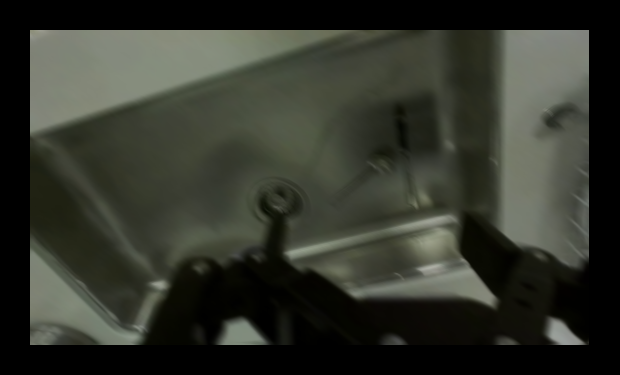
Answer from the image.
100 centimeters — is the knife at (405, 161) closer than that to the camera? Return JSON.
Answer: {"result": true}
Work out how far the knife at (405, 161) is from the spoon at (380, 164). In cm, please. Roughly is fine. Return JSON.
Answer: {"result_cm": 5}
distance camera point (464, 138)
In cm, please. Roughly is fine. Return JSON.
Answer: {"result_cm": 53}
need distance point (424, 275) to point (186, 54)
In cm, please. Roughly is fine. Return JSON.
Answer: {"result_cm": 51}
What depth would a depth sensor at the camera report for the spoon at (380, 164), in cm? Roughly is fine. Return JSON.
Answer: {"result_cm": 59}
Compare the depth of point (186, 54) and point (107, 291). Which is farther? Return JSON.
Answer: {"result": "point (107, 291)"}
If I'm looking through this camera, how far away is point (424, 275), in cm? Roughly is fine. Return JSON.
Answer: {"result_cm": 57}
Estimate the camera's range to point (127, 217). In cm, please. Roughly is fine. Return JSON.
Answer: {"result_cm": 65}
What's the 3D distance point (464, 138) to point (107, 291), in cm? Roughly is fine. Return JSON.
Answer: {"result_cm": 70}
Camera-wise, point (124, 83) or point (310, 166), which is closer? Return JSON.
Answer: {"result": "point (124, 83)"}
